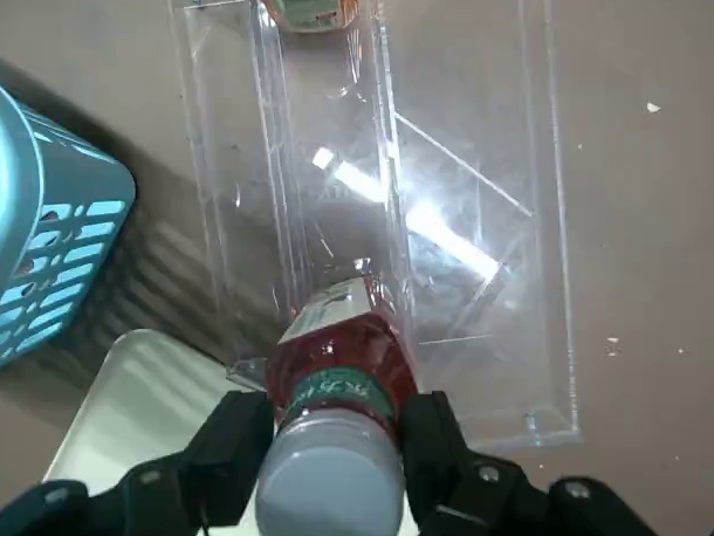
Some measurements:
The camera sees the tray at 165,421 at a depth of 41 cm.
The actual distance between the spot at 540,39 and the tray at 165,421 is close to 46 cm.
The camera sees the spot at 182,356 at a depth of 40 cm.
